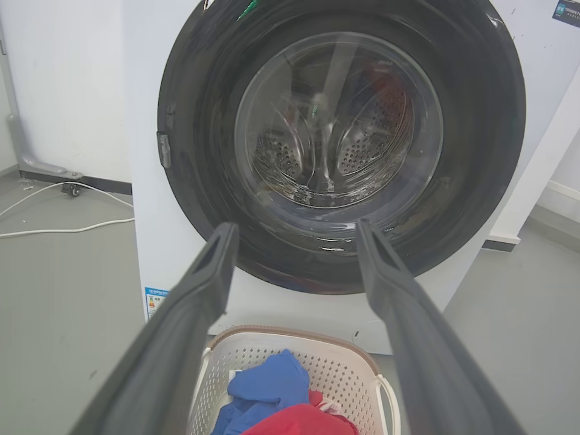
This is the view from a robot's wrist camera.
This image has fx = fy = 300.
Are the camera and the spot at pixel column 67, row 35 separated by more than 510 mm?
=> yep
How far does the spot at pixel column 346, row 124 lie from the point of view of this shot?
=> 456 mm
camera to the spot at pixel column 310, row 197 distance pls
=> 527 mm
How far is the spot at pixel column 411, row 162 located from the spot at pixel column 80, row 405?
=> 710 mm
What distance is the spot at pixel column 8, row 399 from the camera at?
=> 525 mm
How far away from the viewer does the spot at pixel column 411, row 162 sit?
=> 466 mm
